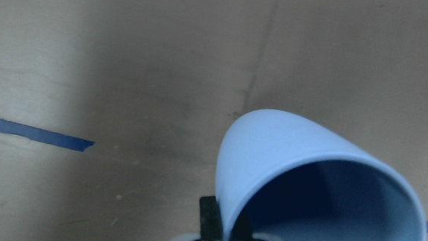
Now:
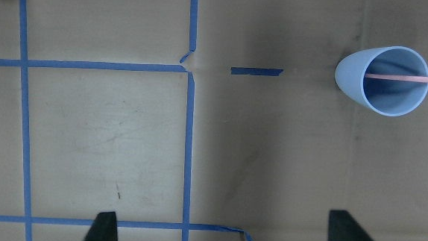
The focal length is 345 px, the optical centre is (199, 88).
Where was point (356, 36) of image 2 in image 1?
[234, 110]
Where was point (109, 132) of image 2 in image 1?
out of view
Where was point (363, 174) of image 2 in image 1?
out of view
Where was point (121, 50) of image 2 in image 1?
out of view
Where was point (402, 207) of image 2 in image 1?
out of view
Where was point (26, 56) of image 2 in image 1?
out of view
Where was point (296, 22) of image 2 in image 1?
[132, 63]
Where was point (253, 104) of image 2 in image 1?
[28, 194]
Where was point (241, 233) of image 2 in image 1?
out of view
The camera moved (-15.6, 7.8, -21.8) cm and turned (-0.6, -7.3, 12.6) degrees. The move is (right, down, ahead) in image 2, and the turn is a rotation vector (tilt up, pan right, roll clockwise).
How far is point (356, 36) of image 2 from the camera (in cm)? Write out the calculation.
In image 1: (234, 110)
Lens distortion: small
Without the rotation = (234, 110) rotated by (0.6, 7.3, -12.6) degrees = (283, 94)
Disparity in x = 283 - 356 = -73 px
Pixels from centre = 283 - 199 = 84 px
Depth = (focal length * move right - pixels from centre * move ahead) / disparity = (345 * (-15.6) - 84 * (-21.8)) / (-73) = (-5382 - (-1831.2)) / (-73) = -3550.8 / (-73) = 48.6 cm
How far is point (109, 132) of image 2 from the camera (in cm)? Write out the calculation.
In image 1: out of view, so can't triangulate
Depth by eye ~ 50.6 cm
